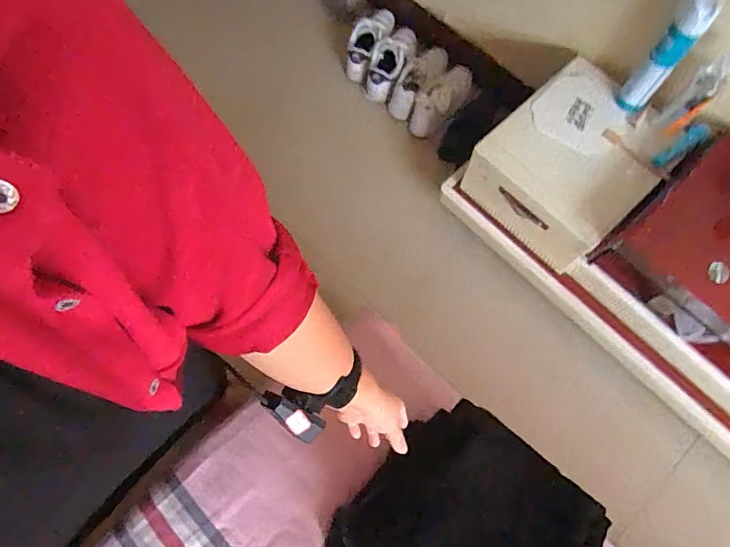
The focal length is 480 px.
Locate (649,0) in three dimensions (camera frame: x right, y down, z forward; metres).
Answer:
(0.623, -0.597, 1.121)

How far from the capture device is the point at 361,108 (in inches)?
65.28

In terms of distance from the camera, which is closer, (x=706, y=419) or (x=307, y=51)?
(x=706, y=419)

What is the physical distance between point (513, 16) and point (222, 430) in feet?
4.30

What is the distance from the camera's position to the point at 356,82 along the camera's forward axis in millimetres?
1602

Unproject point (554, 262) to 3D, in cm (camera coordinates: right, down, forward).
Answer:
(47.3, -2.4, 123.2)

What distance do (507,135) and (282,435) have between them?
2.924 ft

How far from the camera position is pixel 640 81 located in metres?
1.13

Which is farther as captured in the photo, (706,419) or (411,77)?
(411,77)

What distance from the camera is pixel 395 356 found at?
82.8 centimetres

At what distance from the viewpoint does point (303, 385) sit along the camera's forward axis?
0.47m

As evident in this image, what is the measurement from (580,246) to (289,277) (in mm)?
951

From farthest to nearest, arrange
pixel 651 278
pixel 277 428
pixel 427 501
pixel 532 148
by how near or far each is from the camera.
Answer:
pixel 532 148
pixel 651 278
pixel 277 428
pixel 427 501

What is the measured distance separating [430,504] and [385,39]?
1.30 metres

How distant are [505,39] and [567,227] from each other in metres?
0.67

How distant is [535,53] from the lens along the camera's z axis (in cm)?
142.9

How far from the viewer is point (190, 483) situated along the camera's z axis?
73.9cm

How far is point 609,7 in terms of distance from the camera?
1.19 meters

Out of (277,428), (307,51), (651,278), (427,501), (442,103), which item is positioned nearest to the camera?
(427,501)

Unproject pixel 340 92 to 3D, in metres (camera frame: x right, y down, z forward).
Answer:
(-0.086, -0.614, 1.678)

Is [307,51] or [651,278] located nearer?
[651,278]

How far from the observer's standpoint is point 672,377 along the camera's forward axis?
119.0 cm

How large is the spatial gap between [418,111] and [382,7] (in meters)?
0.43
